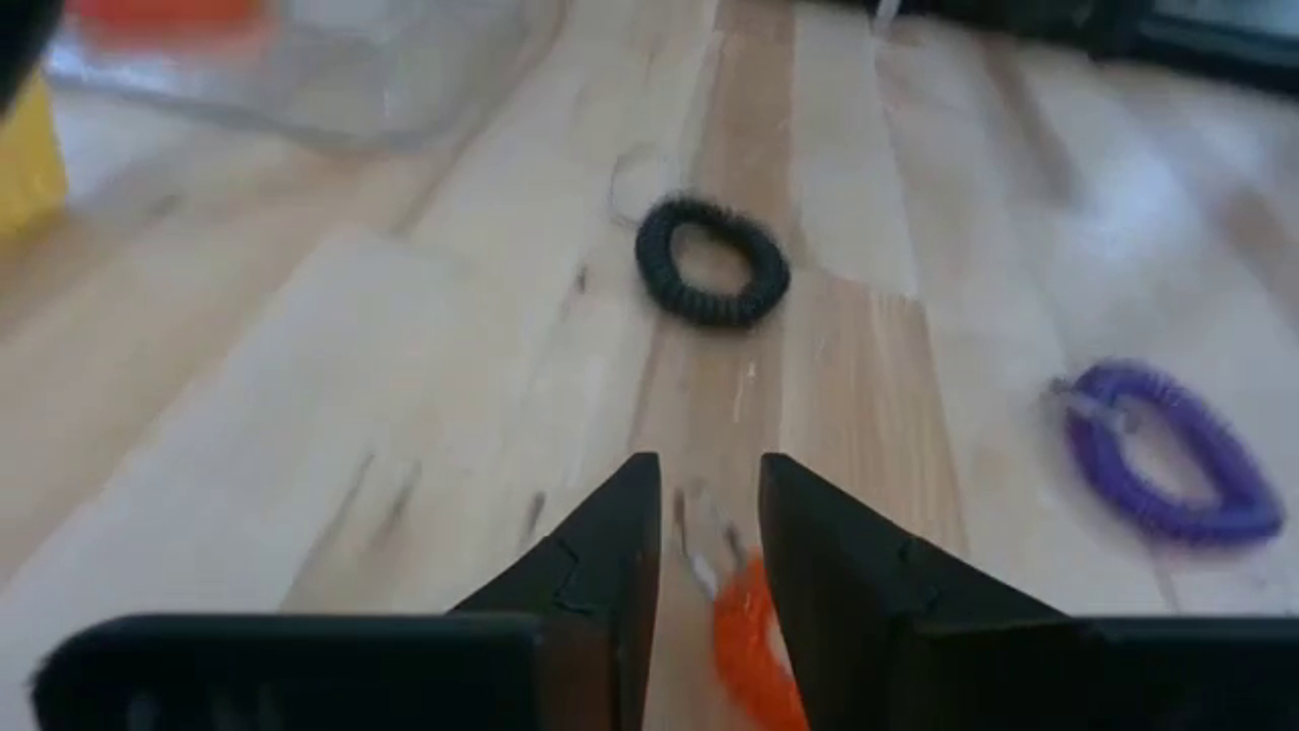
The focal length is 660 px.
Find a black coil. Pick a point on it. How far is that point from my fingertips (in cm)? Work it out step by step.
Where the fingertips would meet: pixel (715, 487), depth ~ 11.0 cm
Black coil: pixel (711, 307), depth ~ 17.7 cm
Ahead = object depth - fingertip depth = 17.7 - 11.0 = 6.7 cm
Right of the fingertips ~ 0.5 cm
Down from the fingertips ~ -3.6 cm
Distance = sqrt(ahead**2 + right**2 + down**2) = sqrt(6.7**2 + 0.5**2 + (-3.6)**2) = 7.6 cm
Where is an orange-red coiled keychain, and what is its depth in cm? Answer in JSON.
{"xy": [756, 677], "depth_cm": 11.2}
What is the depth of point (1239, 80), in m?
0.405
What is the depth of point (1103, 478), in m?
0.157
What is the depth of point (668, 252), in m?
0.190
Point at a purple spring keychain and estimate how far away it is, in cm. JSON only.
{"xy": [1239, 520], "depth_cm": 15.2}
